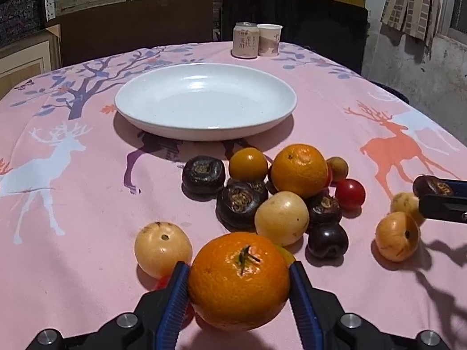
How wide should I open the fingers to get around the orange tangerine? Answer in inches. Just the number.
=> 1.6
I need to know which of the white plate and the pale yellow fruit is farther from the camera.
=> white plate
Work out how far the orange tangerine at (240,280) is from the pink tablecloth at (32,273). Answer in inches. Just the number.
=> 7.2
